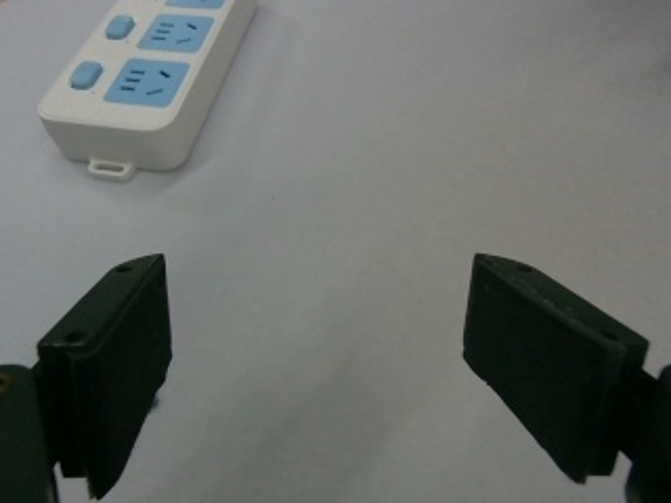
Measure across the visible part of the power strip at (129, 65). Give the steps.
True size: about 7.7 cm
Edge pixels: (85, 43), (210, 106)
Size in the image = sqrt((210 - 85)^2 + (106 - 43)^2) = 140 px
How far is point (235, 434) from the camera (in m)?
0.159
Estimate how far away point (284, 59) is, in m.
0.281
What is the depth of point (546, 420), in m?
0.078
